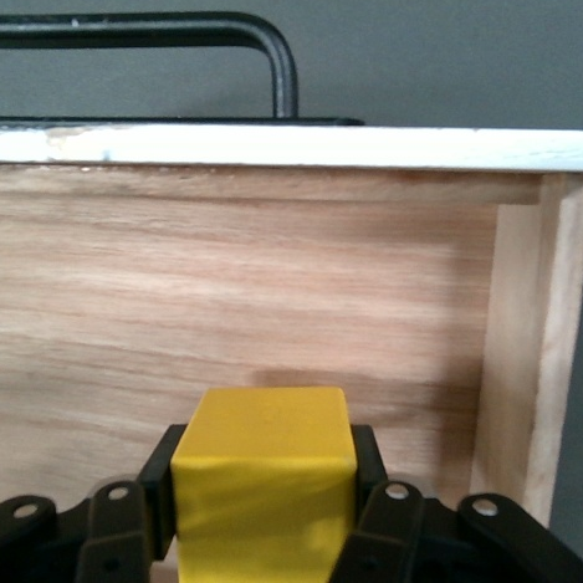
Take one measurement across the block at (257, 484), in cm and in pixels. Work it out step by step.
Actual span ≈ 4.6 cm
Endpoints: (174, 484), (354, 484)
Apparent span = 354 − 174 = 180 px
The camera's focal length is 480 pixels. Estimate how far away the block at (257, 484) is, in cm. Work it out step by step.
Distance = focal length × actual span / apparent span = 480 × 4.6 / 180 = 12.3 cm
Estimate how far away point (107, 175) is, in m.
0.142
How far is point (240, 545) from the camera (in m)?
0.125
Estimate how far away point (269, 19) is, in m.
0.259
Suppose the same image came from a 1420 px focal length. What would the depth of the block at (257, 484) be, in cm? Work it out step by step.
Distance = focal length × actual span / apparent span = 1420 × 4.6 / 180 = 36.3 cm
